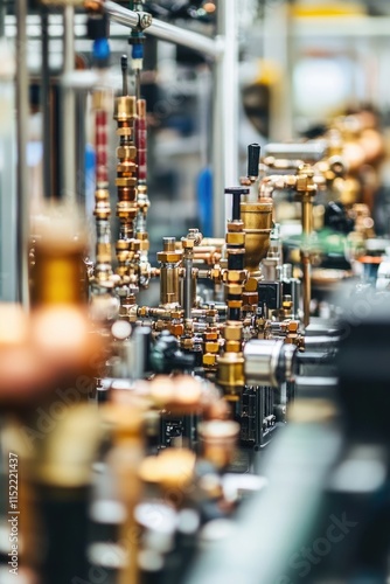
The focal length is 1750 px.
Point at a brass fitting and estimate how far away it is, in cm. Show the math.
Location: (256, 231)
Opposite edges: (253, 272), (259, 199)
Apparent size = √((259 − 253)² + (272 − 199)²) = 73 px
Real size ≈ 7.8 cm
Depth = focal length × real size ÷ apparent size = 1750 × 7.8 ÷ 73 = 187.0 cm
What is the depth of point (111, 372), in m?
1.626
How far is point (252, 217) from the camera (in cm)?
186.5
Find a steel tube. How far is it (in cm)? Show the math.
Location: (68, 115)
Opposite edges: (68, 5), (70, 201)
Apparent size = √((70 − 68)² + (201 − 5)²) = 196 px
Real size ≈ 28.4 cm
Depth = focal length × real size ÷ apparent size = 1750 × 28.4 ÷ 196 = 253.6 cm
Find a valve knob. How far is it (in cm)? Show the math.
Location: (253, 160)
Opposite edges: (252, 179), (253, 144)
Apparent size = √((253 − 252)² + (179 − 144)²) = 35 px
Real size ≈ 3.9 cm
Depth = focal length × real size ÷ apparent size = 1750 × 3.9 ÷ 35 = 195.0 cm
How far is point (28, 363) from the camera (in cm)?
143.2
